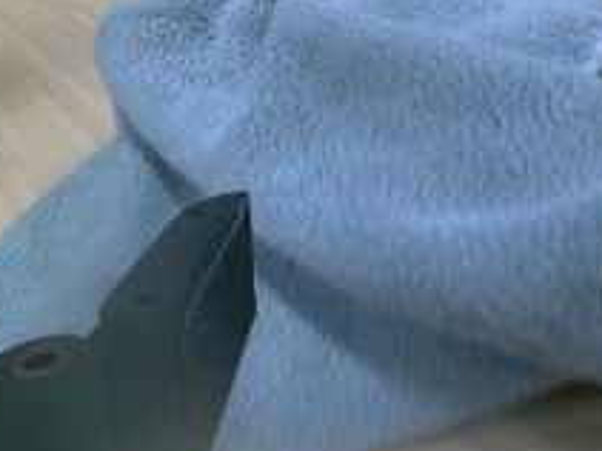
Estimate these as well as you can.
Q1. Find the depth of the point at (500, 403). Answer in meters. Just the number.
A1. 0.174

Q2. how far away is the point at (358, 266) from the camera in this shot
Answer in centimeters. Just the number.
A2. 17.3

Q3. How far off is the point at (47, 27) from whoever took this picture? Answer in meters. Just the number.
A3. 0.413

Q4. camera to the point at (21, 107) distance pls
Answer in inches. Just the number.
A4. 14.3

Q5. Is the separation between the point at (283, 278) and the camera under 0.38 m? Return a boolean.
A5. true

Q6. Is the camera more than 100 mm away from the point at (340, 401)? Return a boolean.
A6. true

